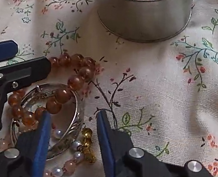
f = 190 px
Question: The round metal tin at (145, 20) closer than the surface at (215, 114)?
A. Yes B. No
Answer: B

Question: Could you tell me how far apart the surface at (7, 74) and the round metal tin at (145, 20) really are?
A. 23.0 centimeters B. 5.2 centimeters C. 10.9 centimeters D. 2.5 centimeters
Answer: C

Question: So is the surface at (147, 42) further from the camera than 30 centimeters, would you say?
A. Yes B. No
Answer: B

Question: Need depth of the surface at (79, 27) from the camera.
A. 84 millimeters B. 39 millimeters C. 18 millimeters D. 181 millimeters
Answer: D

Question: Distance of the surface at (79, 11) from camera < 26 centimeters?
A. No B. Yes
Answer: B

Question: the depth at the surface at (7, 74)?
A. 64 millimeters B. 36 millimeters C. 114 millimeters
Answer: C

